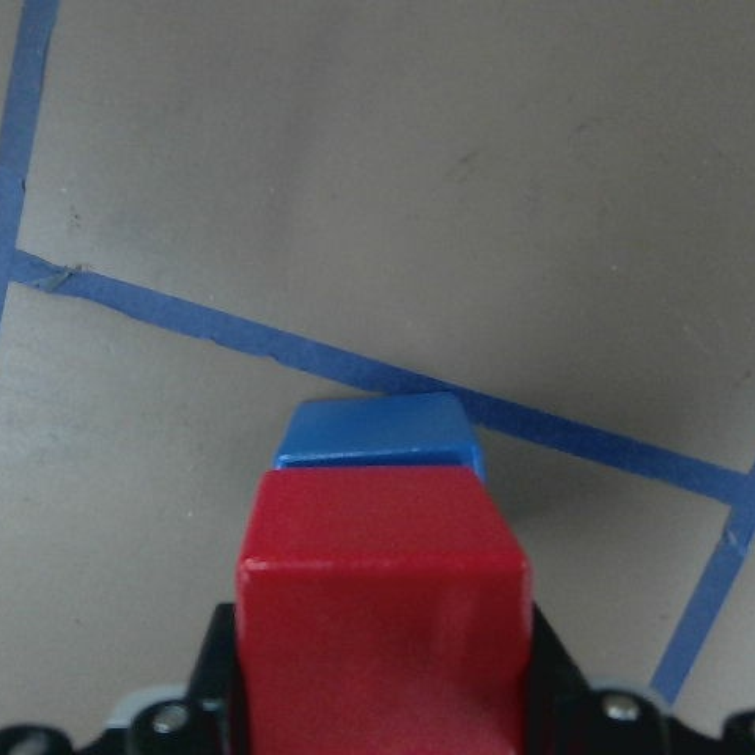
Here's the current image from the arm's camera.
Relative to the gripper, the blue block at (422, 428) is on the right.
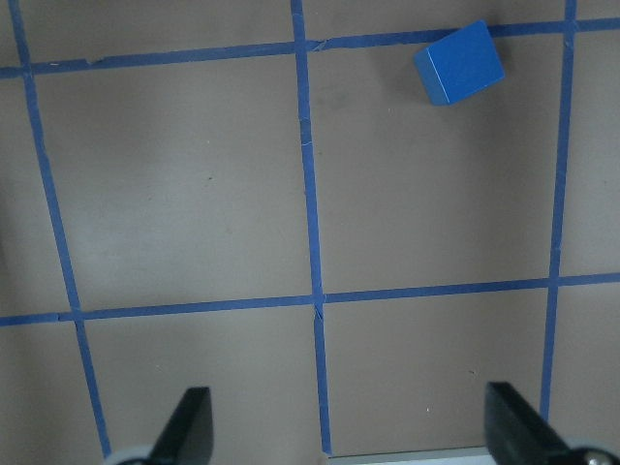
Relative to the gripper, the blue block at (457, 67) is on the right.
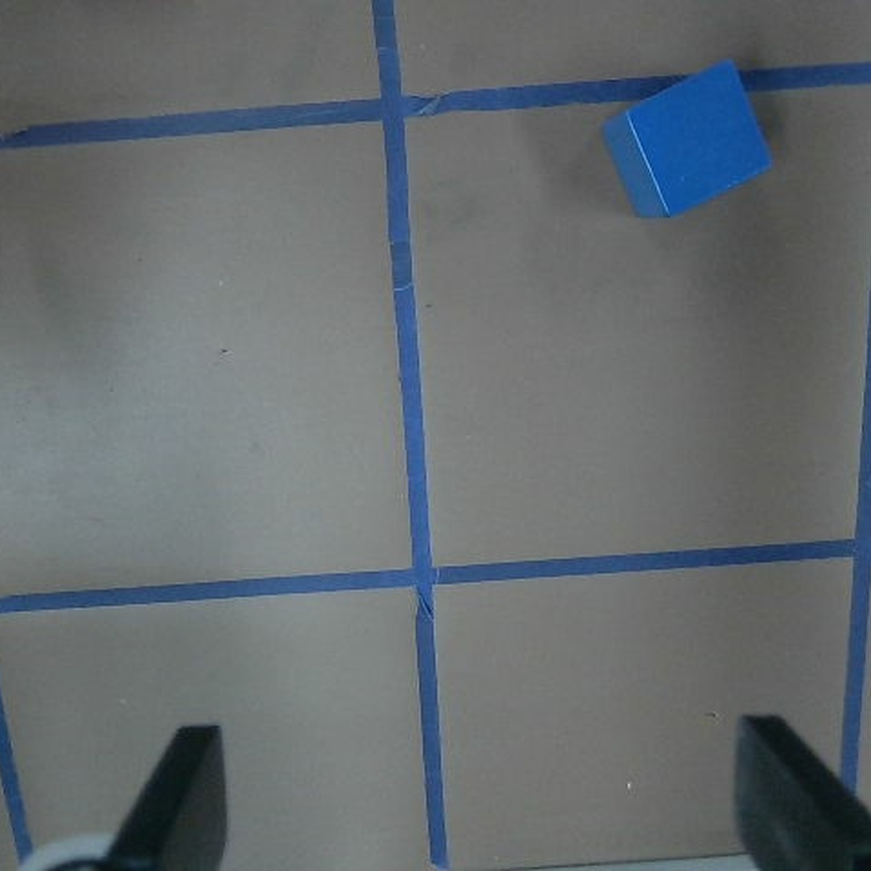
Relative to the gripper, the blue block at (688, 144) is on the right.
